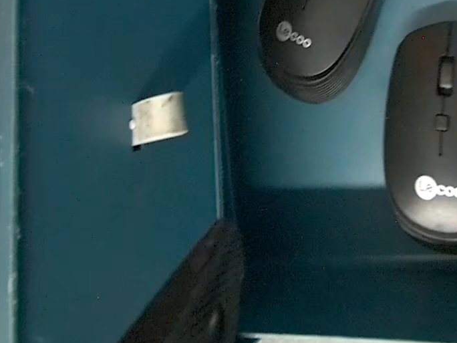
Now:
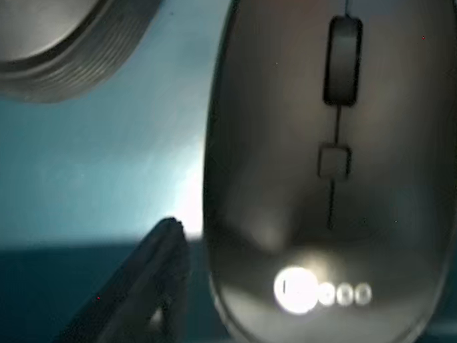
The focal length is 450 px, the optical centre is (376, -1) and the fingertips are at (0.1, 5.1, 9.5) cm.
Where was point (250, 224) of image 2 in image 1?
[404, 156]
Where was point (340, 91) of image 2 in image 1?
[444, 89]
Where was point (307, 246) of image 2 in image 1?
[430, 165]
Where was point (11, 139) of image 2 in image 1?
[300, 125]
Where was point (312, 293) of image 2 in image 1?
[433, 189]
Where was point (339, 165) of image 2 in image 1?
[444, 124]
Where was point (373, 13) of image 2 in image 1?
out of view
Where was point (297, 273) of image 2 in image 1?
[426, 178]
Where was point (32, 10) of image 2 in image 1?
[320, 54]
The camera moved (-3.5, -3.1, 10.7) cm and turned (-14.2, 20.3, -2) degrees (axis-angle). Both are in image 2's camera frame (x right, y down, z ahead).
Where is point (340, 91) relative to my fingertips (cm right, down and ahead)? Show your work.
Same point in image 1: (444, 89)
Lens distortion: small, but non-square pixels can throw off triangulation
Depth ≈ 9.0 cm
Right of the camera = (x − centre x) × depth / focal length = (340 − 376) × 9.0 / 450 = -0.7 cm
Down from the camera = (y − centre y) × depth / focal length = (91 − (-1)) × 9.0 / 450 = 1.8 cm
From the fingertips = (right, down, depth) − fingertips = (-0.7, 1.8, 9.0) − (0.1, 5.1, 9.5) = (-0.8, -3.3, -0.5) cm
Between the fingers? no
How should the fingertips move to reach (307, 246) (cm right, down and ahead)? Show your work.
Same point in image 1: (430, 165)
Lens distortion: small
With the camera's turn undone = (430, 165) rotated by (14.2, -20.3, 2) degrees = (265, 47)
Disparity in y = 47 − 246 = -199 px
Pixels from centre = 47 − (-1) = 48 px
Depth = (focal length × move down − pixels from centre × move ahead) / disparity = (450 × (-3.1) − 48 × 10.7) / (-199) = (-1395 − 513.6) / (-199) = -1908.6 / (-199) = 9.6 cm
Right of the camera ≈ -1.5 cm
Down from the camera ≈ 4.9 cm
From the fingertips = (right, down, depth) − fingertips = (-1.5, 4.9, 9.6) − (0.1, 5.1, 9.5) = (-1.6, -0.2, 0.1) cm
Between the fingers? yes
